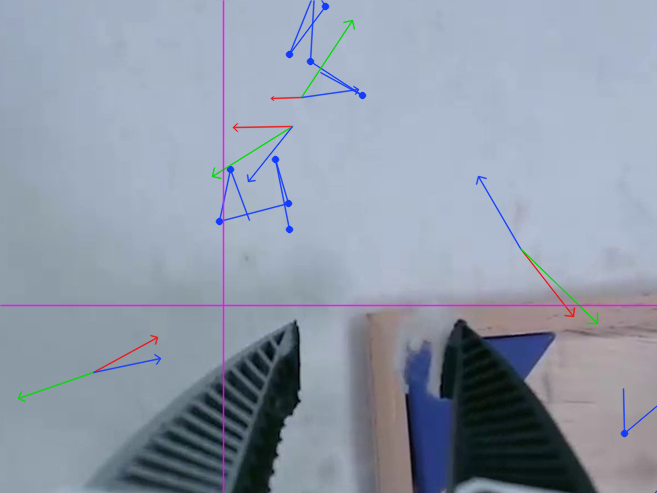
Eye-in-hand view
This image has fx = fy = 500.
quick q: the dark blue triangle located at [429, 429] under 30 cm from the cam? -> yes
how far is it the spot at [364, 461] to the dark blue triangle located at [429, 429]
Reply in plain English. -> From the spot at [364, 461] to the dark blue triangle located at [429, 429] it is 2.3 cm.
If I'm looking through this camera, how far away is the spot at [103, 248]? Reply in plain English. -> The range from the camera to the spot at [103, 248] is 17.3 cm.
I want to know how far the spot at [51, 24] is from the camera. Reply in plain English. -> The spot at [51, 24] is at a depth of 18.5 cm.
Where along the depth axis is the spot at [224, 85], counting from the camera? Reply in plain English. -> The camera is separated from the spot at [224, 85] by 18.0 cm.
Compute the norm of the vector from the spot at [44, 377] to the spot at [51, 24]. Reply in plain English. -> From the spot at [44, 377] to the spot at [51, 24] it is 12.5 cm.
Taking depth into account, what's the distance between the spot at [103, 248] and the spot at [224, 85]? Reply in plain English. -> A straight line from the spot at [103, 248] to the spot at [224, 85] would be 7.0 cm long.
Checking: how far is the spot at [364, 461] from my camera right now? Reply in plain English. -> The photo places the spot at [364, 461] at a depth of 16.2 cm.
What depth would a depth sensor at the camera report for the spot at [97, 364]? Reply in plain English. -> The estimated depth of the spot at [97, 364] from the camera is 16.8 cm.
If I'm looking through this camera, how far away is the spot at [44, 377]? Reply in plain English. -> Along the camera's viewing axis, the spot at [44, 377] is 16.8 cm out.
